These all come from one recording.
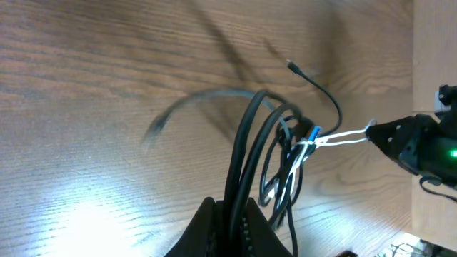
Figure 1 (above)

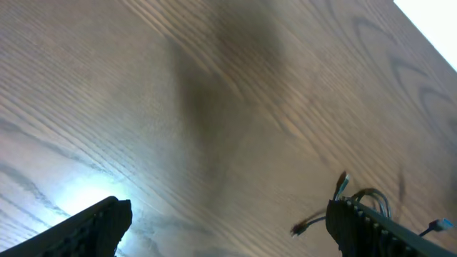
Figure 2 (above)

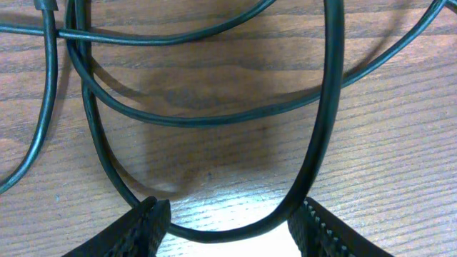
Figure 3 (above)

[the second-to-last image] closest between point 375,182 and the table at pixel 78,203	The table at pixel 78,203
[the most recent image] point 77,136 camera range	4.8 in
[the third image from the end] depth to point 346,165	21.5 in
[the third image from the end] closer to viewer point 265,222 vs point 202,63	Point 265,222
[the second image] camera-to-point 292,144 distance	14.4 in
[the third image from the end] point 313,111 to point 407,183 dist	20.8 in
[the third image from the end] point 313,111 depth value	18.7 in
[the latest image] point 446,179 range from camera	5.2 in
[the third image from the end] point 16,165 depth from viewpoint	9.2 in
